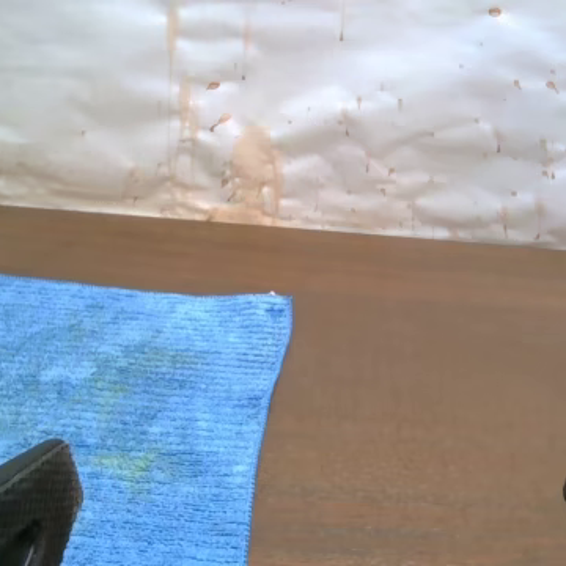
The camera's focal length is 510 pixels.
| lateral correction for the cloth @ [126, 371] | left |
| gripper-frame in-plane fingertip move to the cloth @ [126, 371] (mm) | left by 151; down by 150 |
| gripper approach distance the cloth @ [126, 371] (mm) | 226 |
